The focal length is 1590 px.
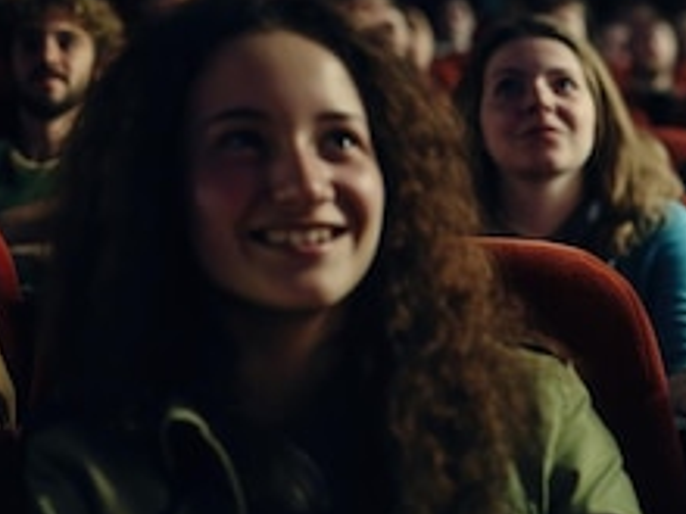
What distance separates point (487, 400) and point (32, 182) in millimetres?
1932

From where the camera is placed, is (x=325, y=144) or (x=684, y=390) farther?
(x=684, y=390)

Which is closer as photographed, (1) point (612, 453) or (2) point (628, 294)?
(1) point (612, 453)

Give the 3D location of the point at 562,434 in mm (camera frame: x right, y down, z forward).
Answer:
(156, 127, 1127)

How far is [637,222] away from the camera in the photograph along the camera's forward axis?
2056 mm

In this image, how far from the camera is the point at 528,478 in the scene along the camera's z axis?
1.11 meters

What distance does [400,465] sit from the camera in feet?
3.53

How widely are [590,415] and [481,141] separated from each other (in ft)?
3.55

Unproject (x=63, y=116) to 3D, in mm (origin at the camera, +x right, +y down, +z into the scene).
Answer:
(-501, -255, 2989)

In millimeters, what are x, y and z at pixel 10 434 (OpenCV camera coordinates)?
(-238, 129, 1198)

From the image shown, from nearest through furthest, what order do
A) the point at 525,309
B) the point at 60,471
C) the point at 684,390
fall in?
the point at 60,471
the point at 525,309
the point at 684,390

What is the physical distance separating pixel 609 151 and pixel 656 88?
2.52 meters

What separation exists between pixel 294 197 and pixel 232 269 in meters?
0.07

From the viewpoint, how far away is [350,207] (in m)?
1.10

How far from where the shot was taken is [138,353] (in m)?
1.10

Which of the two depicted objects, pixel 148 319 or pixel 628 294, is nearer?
pixel 148 319

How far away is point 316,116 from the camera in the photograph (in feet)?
3.60

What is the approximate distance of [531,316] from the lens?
4.52ft

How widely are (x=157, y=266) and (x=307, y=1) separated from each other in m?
0.22

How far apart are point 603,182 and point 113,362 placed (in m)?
1.15

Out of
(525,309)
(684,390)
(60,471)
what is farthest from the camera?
(684,390)

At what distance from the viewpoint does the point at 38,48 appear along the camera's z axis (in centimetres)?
301

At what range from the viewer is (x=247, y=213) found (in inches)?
42.2
